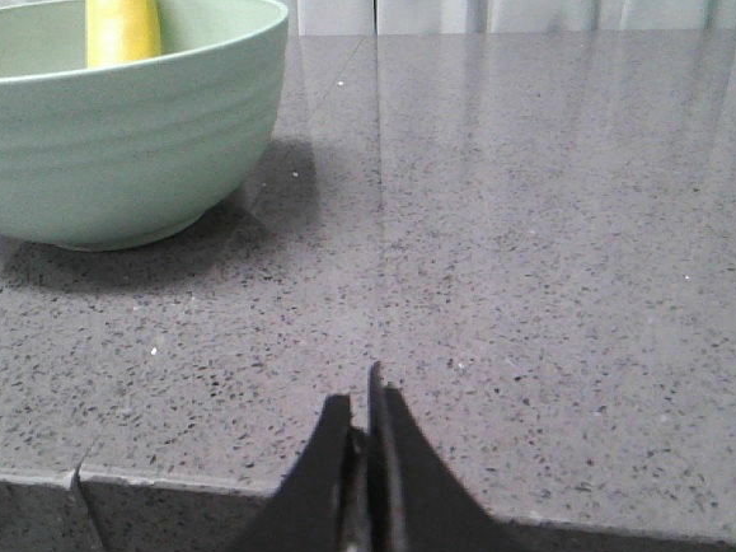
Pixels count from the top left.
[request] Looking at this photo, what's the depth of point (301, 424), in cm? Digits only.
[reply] 20.4
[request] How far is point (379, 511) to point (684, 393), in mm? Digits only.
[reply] 160
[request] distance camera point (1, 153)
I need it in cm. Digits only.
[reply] 22.8
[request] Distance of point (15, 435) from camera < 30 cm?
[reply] yes
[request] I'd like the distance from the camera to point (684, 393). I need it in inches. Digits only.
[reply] 8.3
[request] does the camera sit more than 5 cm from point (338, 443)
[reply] yes
